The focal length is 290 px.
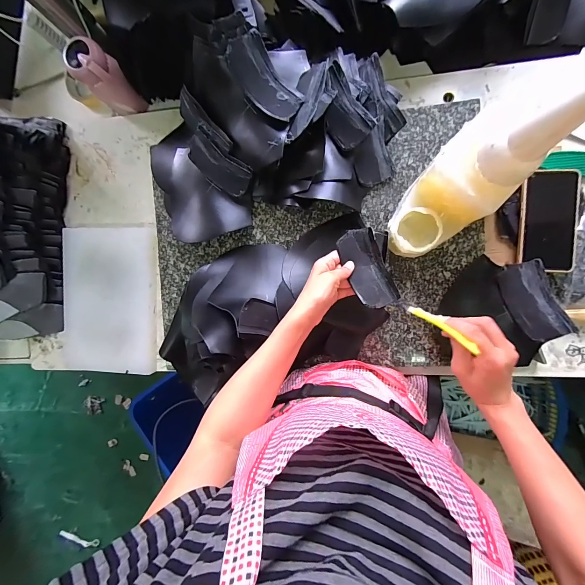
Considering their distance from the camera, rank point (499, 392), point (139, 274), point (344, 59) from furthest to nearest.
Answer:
point (139, 274) > point (344, 59) > point (499, 392)

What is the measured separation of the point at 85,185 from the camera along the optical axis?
639mm

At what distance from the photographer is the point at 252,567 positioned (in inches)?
6.86

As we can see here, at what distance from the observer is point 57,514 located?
1.693 meters

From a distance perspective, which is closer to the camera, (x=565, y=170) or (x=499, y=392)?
(x=499, y=392)

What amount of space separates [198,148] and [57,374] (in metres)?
1.706

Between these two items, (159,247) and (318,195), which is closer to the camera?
(318,195)

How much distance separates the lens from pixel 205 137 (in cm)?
50.2

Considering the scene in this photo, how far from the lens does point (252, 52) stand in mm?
439

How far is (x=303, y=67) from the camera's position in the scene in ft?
1.624

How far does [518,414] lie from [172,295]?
0.587m

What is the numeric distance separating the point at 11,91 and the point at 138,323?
25.20 inches

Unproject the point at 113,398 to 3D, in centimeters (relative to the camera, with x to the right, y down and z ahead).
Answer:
(-94.8, 56.1, 156.3)

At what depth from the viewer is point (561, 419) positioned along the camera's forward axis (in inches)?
36.94

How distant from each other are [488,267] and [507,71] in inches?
13.31

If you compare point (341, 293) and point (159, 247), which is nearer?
point (341, 293)

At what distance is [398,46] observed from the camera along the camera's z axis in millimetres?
529

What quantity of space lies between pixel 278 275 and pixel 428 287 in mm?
264

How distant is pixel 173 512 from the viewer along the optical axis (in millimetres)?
250

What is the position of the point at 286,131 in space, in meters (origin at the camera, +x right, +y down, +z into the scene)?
(-0.009, -0.258, 0.471)

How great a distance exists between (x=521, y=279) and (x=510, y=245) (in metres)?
0.068

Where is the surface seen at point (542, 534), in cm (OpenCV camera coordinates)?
(27.8, 26.9, 32.7)

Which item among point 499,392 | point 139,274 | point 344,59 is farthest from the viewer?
point 139,274
